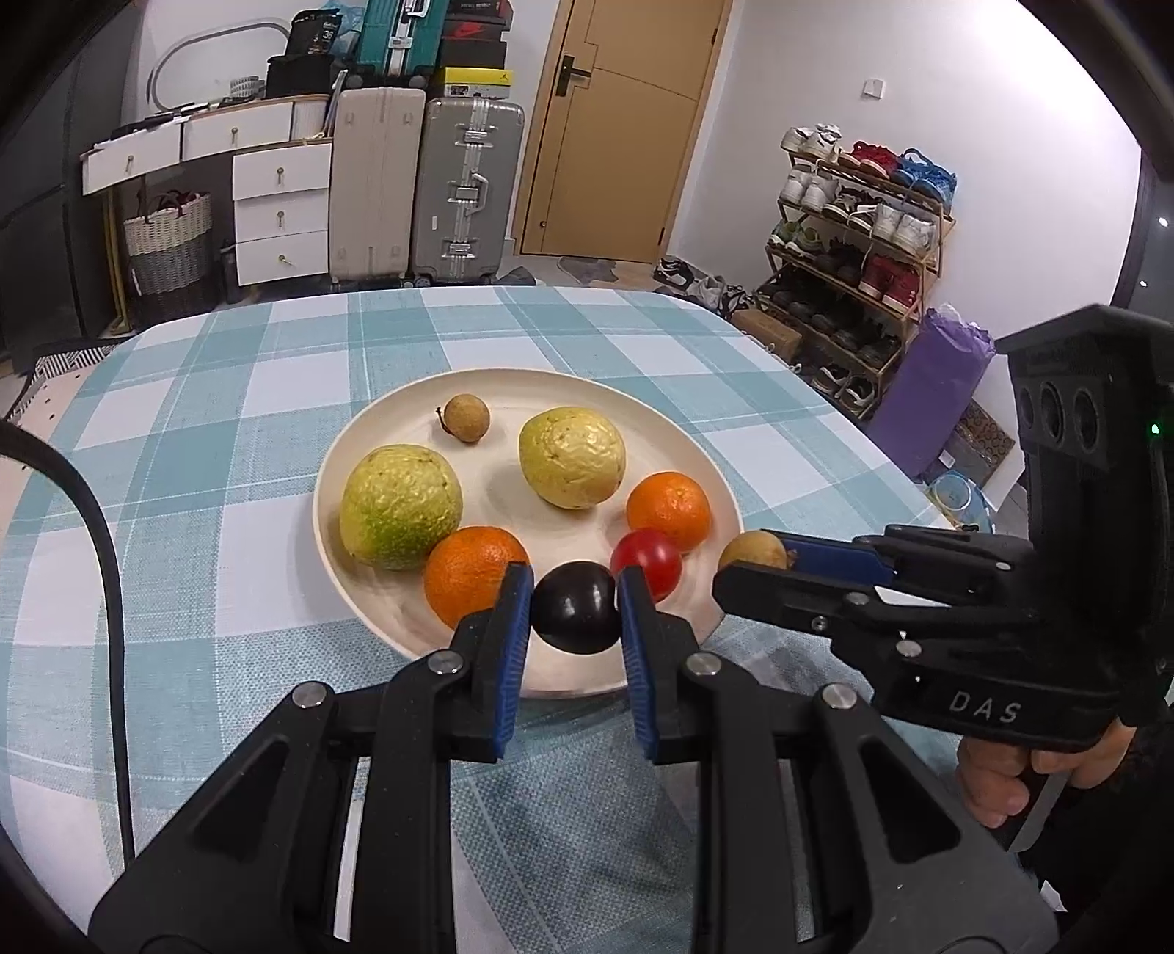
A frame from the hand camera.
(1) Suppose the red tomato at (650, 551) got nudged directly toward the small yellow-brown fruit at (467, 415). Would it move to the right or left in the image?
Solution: left
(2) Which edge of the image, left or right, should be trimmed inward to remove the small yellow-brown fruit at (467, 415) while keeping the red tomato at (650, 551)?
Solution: left
